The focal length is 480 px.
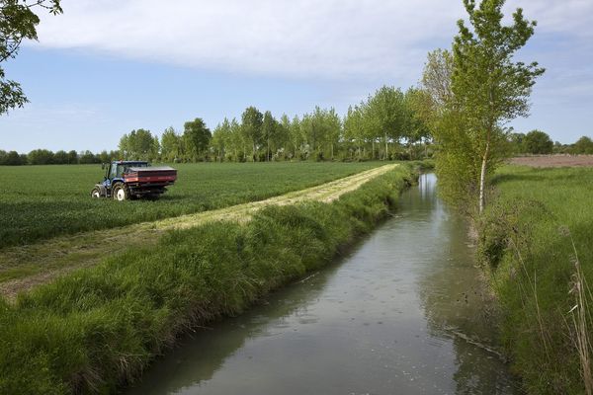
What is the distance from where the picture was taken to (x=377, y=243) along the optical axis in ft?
59.2

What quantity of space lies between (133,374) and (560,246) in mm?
7475

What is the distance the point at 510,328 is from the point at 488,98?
12.2 metres

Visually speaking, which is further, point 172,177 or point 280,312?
point 172,177

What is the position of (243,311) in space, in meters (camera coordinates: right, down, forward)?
(-1.14, 2.47, 10.40)

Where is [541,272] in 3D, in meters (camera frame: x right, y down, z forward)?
(3.98, 1.21, 7.82)

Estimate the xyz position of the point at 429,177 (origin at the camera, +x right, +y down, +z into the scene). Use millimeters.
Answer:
(16852, -2569, 61000)

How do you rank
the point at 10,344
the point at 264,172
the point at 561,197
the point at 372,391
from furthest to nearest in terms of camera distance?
the point at 264,172, the point at 561,197, the point at 372,391, the point at 10,344

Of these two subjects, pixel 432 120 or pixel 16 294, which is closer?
pixel 16 294

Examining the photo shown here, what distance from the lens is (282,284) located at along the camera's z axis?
40.7 feet

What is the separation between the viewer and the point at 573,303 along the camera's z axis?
635 centimetres

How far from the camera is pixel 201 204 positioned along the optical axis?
2283cm

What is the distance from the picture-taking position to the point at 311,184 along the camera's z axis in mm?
38000

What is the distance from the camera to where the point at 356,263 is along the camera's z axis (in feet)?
49.0

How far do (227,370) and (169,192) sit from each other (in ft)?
79.8

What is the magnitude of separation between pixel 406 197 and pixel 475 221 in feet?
63.1

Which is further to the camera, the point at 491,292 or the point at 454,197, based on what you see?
the point at 454,197

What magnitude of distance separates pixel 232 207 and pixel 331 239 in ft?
26.5

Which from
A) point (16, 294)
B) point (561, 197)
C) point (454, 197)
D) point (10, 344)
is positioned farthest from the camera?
point (454, 197)

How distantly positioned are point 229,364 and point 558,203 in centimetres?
1041

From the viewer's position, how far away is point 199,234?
1189 cm

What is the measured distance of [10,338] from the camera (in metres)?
5.77

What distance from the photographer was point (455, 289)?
11.6 m
